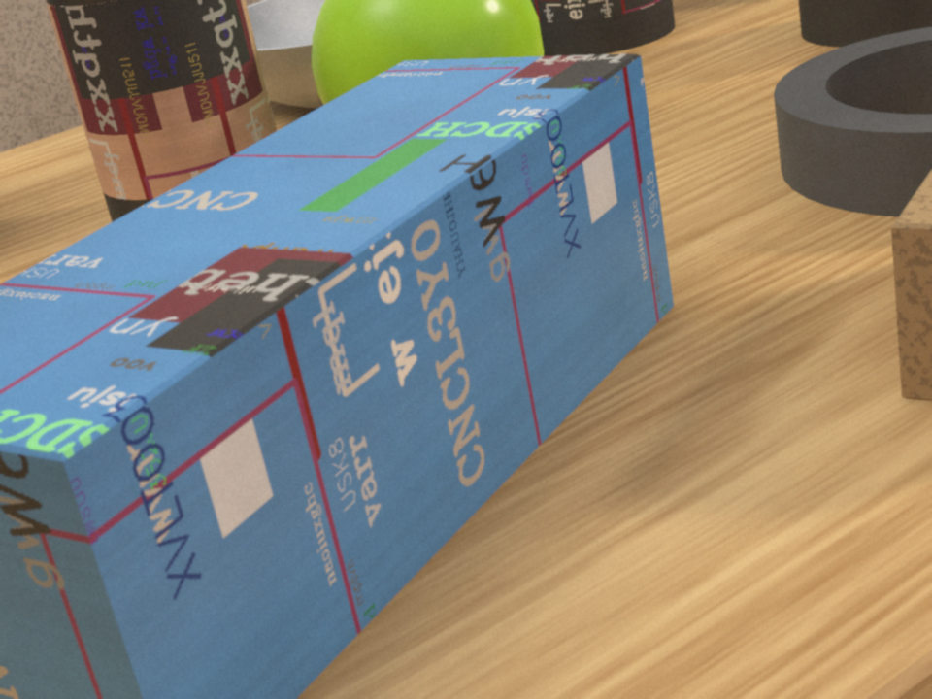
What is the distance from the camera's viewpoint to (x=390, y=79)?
36.4cm

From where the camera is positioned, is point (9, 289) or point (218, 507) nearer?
point (218, 507)

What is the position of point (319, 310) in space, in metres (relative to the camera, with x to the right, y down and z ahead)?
(-0.025, -0.007, 0.250)

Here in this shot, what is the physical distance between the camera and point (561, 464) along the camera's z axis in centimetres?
31.1

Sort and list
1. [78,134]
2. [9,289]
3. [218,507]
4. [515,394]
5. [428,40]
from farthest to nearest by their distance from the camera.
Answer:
[78,134] → [428,40] → [515,394] → [9,289] → [218,507]

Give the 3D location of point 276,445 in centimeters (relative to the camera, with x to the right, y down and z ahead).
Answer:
(-3.1, 1.6, 24.3)

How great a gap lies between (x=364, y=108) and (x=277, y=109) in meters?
0.292

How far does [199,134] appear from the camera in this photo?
479 mm

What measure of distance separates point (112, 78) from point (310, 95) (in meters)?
0.131

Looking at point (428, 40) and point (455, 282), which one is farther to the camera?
point (428, 40)

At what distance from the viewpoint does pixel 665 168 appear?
1.538 feet

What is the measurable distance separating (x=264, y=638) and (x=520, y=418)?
3.40 inches

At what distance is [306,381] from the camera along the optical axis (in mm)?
248

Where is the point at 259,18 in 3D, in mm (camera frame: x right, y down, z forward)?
(-92, -148, 662)

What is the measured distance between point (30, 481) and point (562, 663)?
94 mm

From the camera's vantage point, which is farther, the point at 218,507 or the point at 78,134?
the point at 78,134

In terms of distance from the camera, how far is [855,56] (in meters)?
0.458

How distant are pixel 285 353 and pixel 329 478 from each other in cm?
2.6

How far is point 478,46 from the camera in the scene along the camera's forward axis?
0.471 metres

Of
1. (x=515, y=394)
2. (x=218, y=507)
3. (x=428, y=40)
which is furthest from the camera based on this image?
(x=428, y=40)

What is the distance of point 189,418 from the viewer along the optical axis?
0.225 m

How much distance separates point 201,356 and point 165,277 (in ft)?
0.132

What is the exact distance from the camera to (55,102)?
12.222 feet
